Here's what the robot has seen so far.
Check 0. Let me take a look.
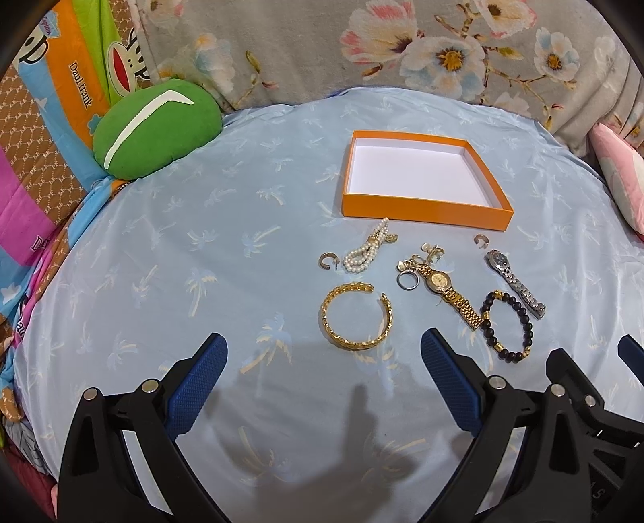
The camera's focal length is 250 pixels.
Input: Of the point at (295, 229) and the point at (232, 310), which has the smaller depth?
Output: point at (232, 310)
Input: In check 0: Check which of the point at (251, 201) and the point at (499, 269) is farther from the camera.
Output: point at (251, 201)
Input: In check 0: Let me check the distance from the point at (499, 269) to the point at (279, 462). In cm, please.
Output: 25.6
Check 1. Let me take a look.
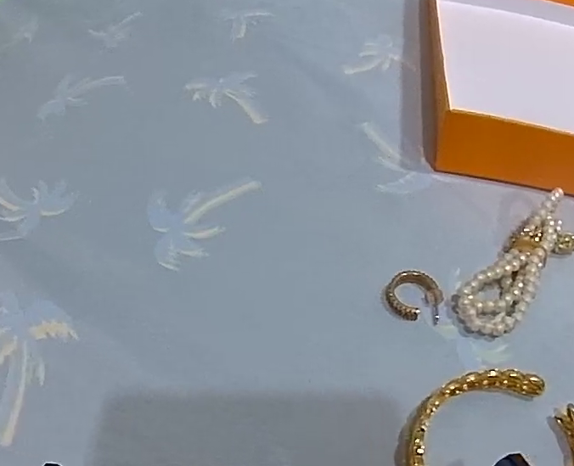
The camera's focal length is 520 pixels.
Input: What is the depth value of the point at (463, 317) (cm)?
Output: 16.1
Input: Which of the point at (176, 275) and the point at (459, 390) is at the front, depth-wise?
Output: point at (459, 390)
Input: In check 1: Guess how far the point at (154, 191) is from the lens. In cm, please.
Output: 20.9
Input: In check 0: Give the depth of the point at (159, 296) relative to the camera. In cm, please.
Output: 22.3
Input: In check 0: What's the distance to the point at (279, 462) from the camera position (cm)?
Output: 12.5
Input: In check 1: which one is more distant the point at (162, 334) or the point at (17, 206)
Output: point at (17, 206)
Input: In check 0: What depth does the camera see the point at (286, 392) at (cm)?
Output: 16.0
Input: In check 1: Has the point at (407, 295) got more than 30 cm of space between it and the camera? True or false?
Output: false
